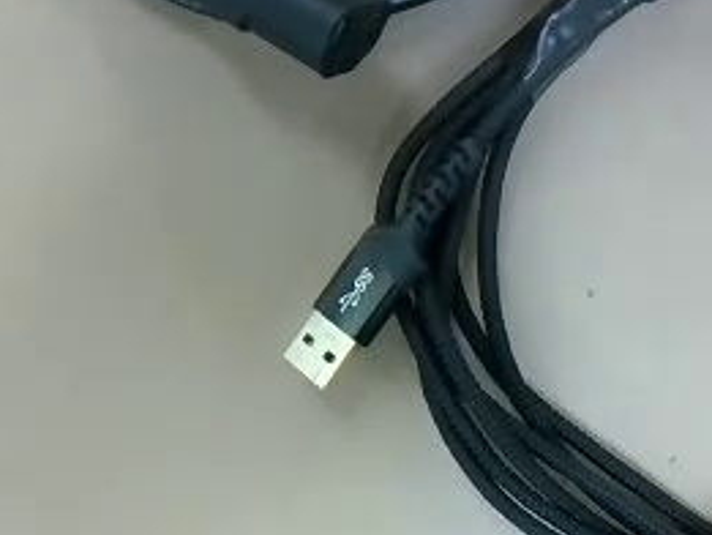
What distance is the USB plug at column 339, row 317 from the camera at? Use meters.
It's about 0.197 m away.
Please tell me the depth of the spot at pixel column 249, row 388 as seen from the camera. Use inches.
Estimated at 8.6 in.
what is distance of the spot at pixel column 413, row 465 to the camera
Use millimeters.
Looks like 223 mm.
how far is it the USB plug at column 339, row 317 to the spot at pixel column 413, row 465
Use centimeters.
It comes to 4.6 cm.
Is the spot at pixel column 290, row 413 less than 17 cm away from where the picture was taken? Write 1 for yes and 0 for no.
0
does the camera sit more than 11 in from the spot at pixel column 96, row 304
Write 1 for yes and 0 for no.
0
